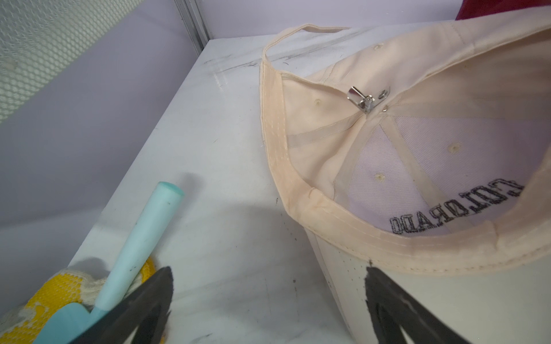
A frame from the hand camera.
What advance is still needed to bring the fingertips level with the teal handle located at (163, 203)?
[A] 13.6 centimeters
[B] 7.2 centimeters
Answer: [B]
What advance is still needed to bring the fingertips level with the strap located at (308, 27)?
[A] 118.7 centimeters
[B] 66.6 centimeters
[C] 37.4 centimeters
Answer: [C]
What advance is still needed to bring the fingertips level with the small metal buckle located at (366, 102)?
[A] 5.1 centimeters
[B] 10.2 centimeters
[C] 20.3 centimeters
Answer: [B]
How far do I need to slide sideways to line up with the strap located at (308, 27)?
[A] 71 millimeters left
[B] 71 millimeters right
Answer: [B]
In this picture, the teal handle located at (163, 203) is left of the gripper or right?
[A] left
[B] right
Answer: [A]
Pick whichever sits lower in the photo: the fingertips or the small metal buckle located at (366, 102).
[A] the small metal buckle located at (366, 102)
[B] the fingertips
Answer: [B]
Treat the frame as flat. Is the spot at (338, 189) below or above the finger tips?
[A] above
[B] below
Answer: [A]
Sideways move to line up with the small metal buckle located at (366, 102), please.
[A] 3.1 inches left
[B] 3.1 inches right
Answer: [B]
